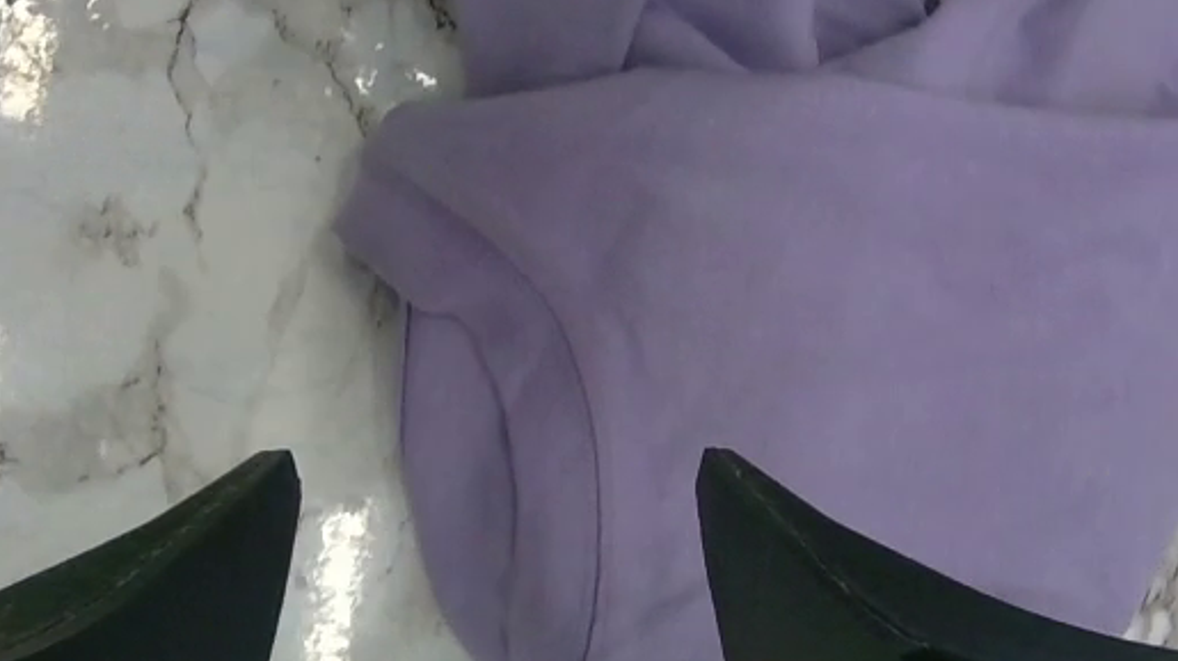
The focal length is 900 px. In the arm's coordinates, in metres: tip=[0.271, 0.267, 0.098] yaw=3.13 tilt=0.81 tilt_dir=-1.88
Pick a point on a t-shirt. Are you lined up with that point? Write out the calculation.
T-shirt: pixel (822, 211)
Spot straight below the gripper: (426, 412)
Error right in the picture ~ 0.085 m
Error up in the picture ~ 0.045 m
Picture right, in the arm's axes = (cos(yaw), sin(yaw)) = (cos(3.13), sin(3.13)) = (-1.000, 0.012)
Picture up, in the arm's axes = (-sin(yaw), cos(yaw)) = (-0.012, -1.000)
Move = error right * picture right + error up * picture up = 0.085 * (-1.000, 0.012) + 0.045 * (-0.012, -1.000) = (-0.086, -0.044) m
New position = tip + move = (0.271, 0.267) + (-0.086, -0.044) = (0.185, 0.223) m
Length of the move = sqrt((-0.086)**2 + (-0.044)**2) = 0.097 m
Lined up (within 0.02 m)? 0.097 >= 0.02, so no
